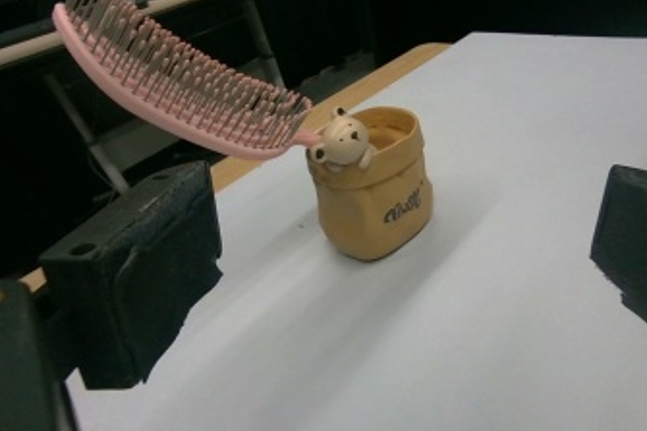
### Look at the tan pot at <377, 198>: is the pink hairbrush to its left or its right in the photo?
(a) right
(b) left
(b)

### Assess: is the tan pot at <377, 198> too wide for a finger spread of 20 cm?
(a) Yes
(b) No
(b)

### The tan pot at <377, 198> is the goal: which vertical direction on screen gets the pink hairbrush there?
(a) down
(b) up
(a)

